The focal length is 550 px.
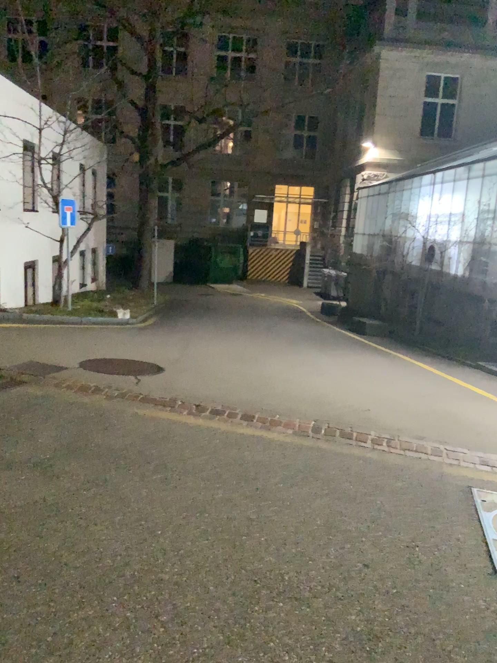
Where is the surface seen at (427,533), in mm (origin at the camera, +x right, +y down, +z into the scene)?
(1074, 1251, 3295)

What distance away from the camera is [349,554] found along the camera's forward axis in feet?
9.86

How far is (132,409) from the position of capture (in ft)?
16.1

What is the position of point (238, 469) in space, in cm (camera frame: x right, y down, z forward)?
(-7, 104, 397)

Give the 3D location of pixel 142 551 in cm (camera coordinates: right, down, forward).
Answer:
(-54, 117, 283)

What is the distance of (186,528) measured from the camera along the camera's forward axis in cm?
310

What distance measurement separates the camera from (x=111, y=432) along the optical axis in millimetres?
4344

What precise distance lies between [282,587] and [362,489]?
1.33m

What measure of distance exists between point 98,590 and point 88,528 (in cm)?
53

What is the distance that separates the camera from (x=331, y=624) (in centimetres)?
244

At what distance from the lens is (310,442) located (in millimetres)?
4609

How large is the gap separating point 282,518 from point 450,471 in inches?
65.1

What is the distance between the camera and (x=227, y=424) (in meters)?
4.80

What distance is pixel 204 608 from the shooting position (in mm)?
2465

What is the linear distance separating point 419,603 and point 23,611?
71.0 inches

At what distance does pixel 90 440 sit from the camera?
4148 millimetres
